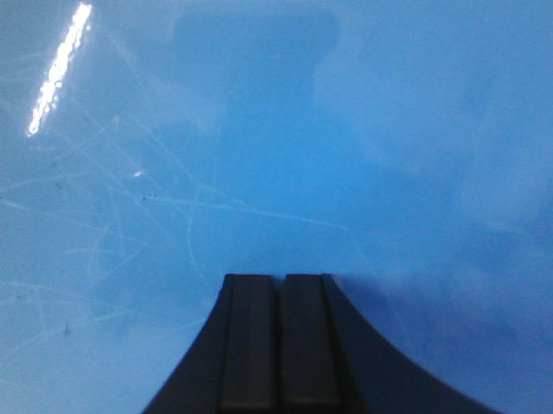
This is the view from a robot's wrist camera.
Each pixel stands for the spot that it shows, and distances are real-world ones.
pixel (x=487, y=375) to pixel (x=329, y=179) dist ... 72 mm
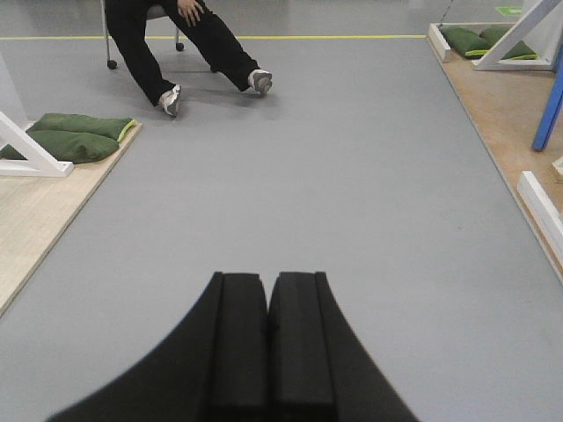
pixel (x=500, y=364) to pixel (x=390, y=101) dist ... 1480 mm
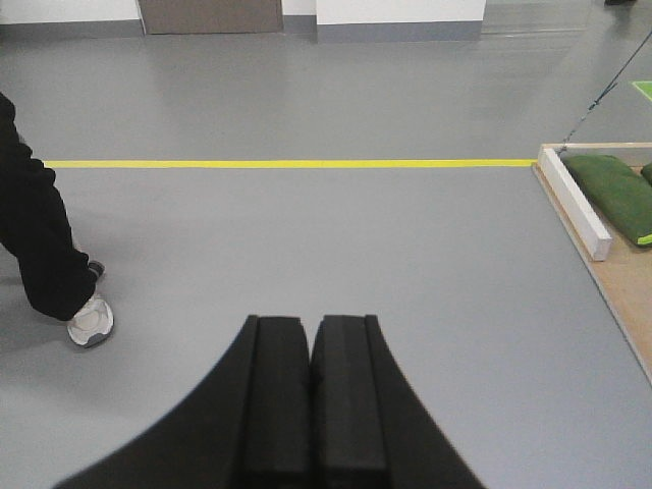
pixel (x=354, y=180) to pixel (x=330, y=36) dist ... 1568 mm
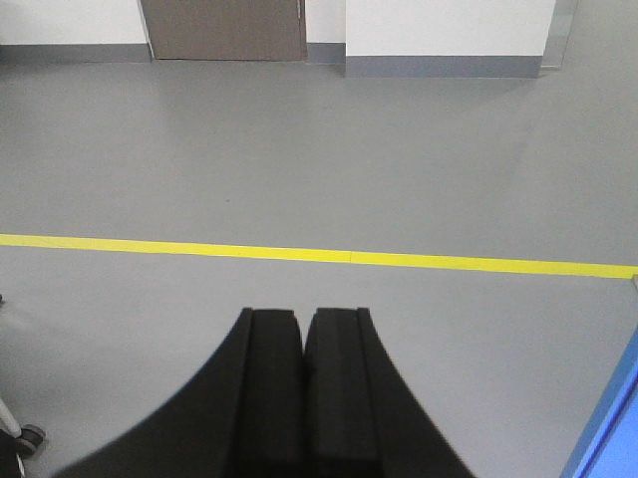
pixel (x=72, y=64) to pixel (x=19, y=423) dist ... 2491 mm
